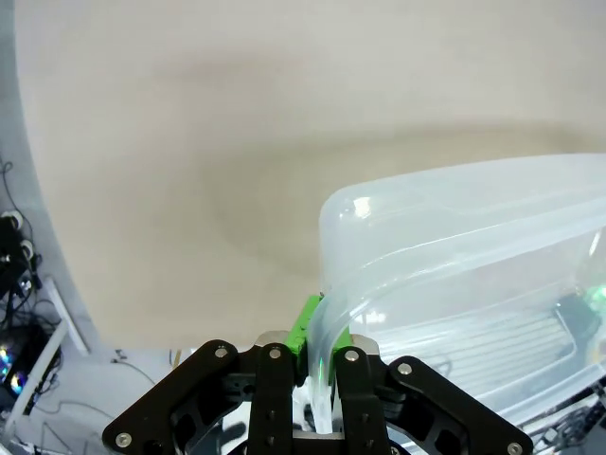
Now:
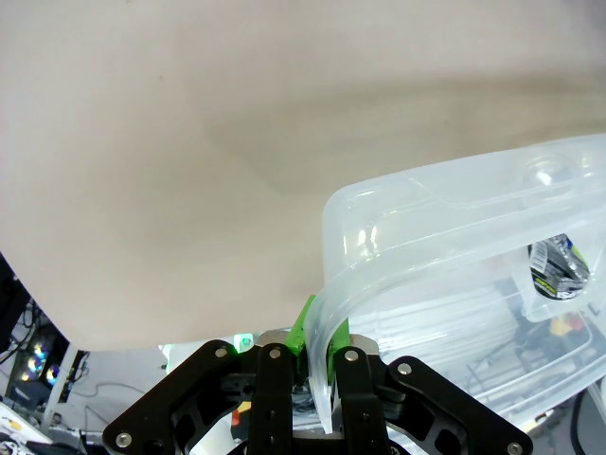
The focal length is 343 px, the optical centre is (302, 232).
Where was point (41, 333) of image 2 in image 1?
[11, 333]
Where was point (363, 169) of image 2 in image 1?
[547, 142]
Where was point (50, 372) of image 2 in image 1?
[15, 378]
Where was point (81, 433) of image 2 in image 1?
[36, 450]
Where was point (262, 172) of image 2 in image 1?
[474, 119]
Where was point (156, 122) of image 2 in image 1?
[385, 27]
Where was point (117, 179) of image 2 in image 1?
[305, 81]
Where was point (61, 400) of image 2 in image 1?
[25, 412]
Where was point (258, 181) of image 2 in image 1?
[468, 129]
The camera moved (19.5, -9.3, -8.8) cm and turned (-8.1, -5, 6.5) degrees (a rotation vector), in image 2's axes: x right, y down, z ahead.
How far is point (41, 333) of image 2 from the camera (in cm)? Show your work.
Match in image 1: (11, 333)
Lens distortion: too large to triangulate
Depth by eye ≈ 151.6 cm
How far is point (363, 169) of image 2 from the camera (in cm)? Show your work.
Match in image 1: (547, 142)
Lens distortion: too large to triangulate
Depth by eye ≈ 32.3 cm
